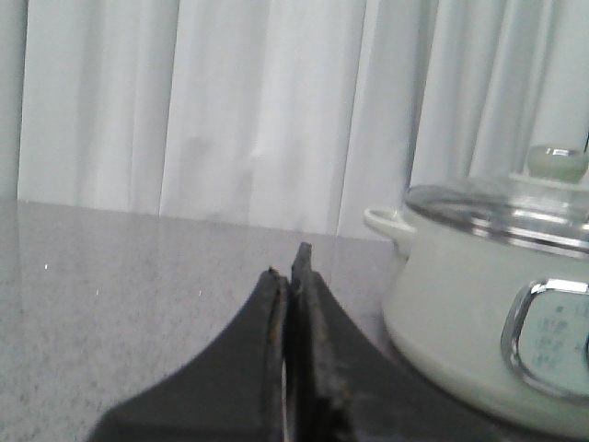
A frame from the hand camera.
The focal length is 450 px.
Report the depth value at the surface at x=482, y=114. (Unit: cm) 75.5 cm
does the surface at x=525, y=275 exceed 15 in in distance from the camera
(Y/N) N
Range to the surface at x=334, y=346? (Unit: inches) 3.0 in
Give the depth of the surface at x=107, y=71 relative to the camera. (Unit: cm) 73.8 cm
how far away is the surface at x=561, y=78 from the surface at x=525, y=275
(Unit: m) 0.581 m
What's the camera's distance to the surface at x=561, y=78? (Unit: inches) 29.2 in
